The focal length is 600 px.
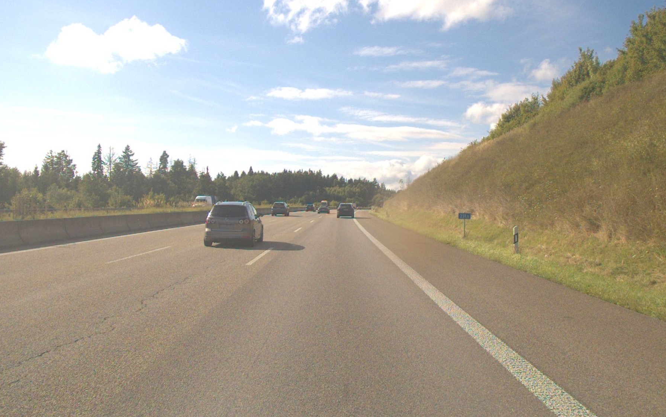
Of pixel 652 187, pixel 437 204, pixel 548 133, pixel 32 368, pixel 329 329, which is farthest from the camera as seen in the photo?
pixel 437 204

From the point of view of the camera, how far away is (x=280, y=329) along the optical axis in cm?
750

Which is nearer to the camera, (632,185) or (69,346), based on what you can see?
(69,346)

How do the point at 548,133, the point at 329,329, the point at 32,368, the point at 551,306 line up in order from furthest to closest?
the point at 548,133 > the point at 551,306 > the point at 329,329 > the point at 32,368

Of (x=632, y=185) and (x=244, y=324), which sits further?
(x=632, y=185)

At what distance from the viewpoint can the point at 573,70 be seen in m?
62.0

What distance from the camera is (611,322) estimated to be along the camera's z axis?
800 centimetres

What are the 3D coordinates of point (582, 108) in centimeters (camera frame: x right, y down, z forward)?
(1911, -728, 4563)

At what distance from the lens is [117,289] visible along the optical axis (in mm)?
10678

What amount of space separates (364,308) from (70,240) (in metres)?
18.3

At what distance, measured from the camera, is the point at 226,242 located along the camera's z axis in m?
19.3

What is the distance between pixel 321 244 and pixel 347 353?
16.8 metres

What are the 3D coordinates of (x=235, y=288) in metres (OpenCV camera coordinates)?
(-1.77, 1.38, 10.92)

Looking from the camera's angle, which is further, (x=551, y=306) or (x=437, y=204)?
(x=437, y=204)

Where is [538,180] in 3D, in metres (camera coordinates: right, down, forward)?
(11.16, -1.46, 32.40)

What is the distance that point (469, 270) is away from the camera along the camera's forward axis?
14.5 metres

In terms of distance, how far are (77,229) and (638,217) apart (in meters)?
20.9

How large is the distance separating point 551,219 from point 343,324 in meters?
18.0

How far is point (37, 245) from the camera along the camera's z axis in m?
21.1

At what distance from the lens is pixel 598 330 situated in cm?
752

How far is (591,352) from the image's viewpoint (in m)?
6.34

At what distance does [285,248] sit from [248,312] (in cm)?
1204

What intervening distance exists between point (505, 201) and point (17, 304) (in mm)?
26594
